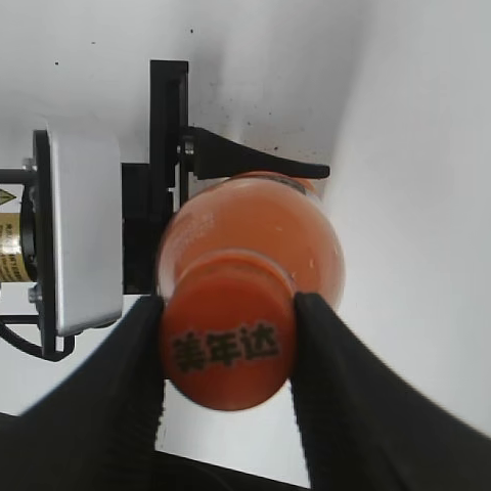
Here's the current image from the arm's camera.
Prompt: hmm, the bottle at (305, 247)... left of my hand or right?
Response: right

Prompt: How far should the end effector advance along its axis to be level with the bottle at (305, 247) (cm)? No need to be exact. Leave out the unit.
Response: 2

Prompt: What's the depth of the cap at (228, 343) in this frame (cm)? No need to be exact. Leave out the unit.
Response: 10

